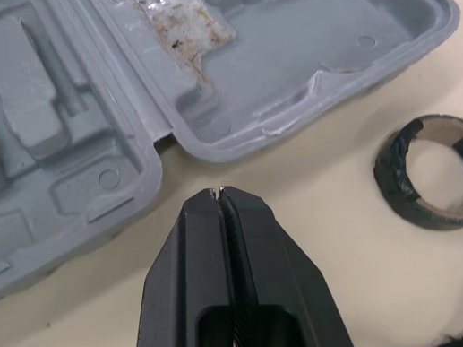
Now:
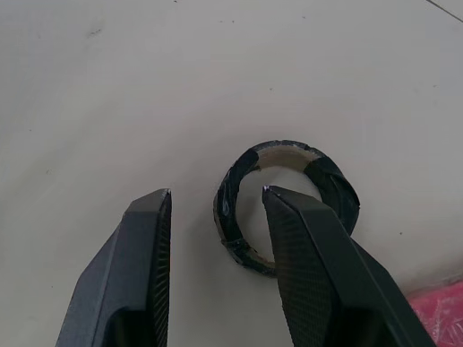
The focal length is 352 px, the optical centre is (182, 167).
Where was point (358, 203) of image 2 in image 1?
out of view
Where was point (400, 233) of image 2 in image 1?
out of view
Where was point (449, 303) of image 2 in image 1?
out of view
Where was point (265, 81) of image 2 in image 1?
[423, 66]
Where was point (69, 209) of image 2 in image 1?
[262, 151]
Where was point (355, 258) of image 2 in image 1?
on the gripper
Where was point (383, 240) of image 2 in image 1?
out of view
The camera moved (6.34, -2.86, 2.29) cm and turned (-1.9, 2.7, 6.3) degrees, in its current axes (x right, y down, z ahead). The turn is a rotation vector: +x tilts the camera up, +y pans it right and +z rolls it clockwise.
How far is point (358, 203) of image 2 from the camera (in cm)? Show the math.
Match in image 1: out of view, so can't triangulate
Depth ≈ 10.7 cm
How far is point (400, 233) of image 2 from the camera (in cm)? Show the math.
Match in image 1: out of view, so can't triangulate
Depth ≈ 11.2 cm
